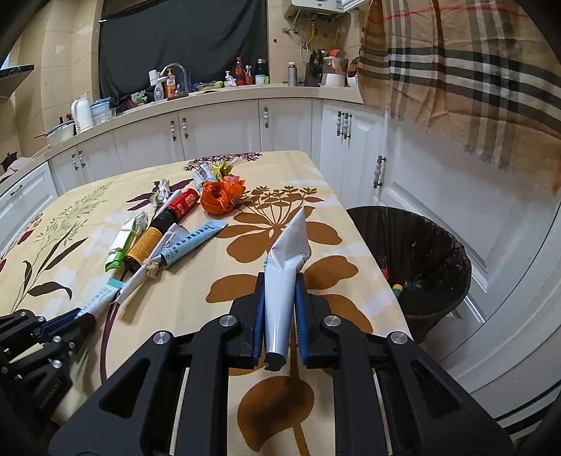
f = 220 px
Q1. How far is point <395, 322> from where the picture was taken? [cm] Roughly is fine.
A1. 13 cm

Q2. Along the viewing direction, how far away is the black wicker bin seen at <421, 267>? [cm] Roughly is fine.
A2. 38 cm

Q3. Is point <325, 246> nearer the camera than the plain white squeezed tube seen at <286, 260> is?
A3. no

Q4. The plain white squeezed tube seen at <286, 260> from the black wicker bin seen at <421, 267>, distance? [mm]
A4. 388 mm

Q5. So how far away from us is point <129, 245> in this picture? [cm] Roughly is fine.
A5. 18 cm

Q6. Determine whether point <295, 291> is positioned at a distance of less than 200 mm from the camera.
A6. yes

